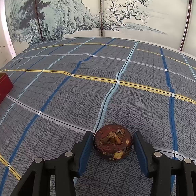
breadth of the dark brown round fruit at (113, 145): 41 mm
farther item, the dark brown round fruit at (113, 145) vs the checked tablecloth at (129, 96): The checked tablecloth
